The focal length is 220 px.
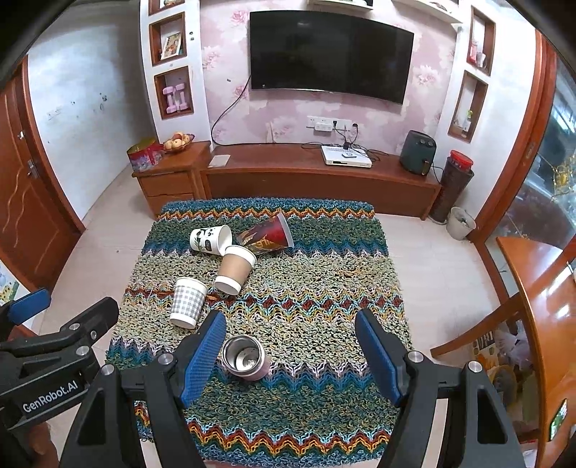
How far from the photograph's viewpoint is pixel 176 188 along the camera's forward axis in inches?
50.89

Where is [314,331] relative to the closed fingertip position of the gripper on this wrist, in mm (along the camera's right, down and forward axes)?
(43, 109, 272)

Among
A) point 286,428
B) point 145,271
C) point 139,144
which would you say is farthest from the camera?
point 139,144

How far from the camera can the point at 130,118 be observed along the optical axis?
178.0cm

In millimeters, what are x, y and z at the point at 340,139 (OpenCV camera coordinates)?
(382, -883, 1522)

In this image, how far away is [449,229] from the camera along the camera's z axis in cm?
150.7

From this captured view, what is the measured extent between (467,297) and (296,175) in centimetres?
143.7

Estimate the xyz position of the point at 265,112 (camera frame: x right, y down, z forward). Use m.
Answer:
(-0.185, -1.025, 1.361)

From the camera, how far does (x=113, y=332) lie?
1.195 feet

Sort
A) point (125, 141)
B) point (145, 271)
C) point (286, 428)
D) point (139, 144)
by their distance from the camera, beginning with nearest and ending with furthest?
1. point (286, 428)
2. point (145, 271)
3. point (139, 144)
4. point (125, 141)

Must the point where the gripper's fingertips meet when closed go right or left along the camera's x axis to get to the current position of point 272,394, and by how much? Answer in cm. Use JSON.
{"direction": "left", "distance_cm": 3.3}

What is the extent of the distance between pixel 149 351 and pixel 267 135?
1608 mm

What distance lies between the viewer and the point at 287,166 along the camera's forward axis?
1.34m

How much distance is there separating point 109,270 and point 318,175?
1.62 m

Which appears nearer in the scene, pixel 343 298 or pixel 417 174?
pixel 343 298

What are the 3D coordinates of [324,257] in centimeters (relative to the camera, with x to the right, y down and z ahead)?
(7.8, 0.8, 51.2)

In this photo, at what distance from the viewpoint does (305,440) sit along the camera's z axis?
0.27 metres

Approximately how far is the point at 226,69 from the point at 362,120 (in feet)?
3.44

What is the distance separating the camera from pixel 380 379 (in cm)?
7.4

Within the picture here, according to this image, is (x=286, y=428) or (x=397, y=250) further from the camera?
(x=397, y=250)

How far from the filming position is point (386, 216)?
1.61 m

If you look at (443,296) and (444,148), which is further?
(444,148)

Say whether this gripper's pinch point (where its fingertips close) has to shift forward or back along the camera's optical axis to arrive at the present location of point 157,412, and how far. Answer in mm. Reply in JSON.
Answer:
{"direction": "back", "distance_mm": 85}

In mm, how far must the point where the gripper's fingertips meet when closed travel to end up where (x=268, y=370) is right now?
280

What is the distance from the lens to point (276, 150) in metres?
1.49

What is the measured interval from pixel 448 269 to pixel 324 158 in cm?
117.0

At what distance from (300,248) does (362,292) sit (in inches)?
6.98
